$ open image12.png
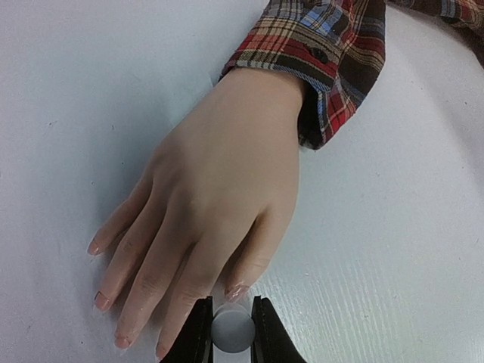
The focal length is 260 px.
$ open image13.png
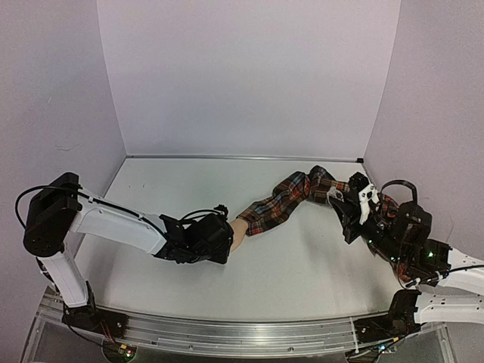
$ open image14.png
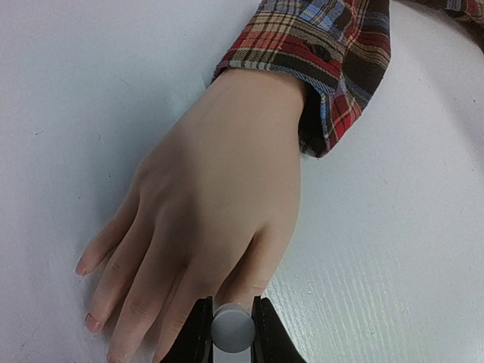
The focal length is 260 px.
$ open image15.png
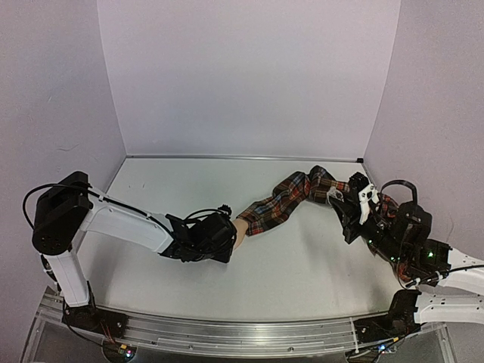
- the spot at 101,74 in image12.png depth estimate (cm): 18.1
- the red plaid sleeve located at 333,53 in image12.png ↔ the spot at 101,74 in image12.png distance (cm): 17.6
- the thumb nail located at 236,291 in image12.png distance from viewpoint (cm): 13.3
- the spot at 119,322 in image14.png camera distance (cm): 10.6
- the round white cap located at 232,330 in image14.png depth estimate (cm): 6.8
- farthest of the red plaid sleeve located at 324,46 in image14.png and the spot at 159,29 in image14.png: spot at 159,29 in image14.png
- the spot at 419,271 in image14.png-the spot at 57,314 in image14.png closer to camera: spot at 57,314 in image14.png
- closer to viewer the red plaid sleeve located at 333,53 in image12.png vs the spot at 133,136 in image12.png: red plaid sleeve located at 333,53 in image12.png
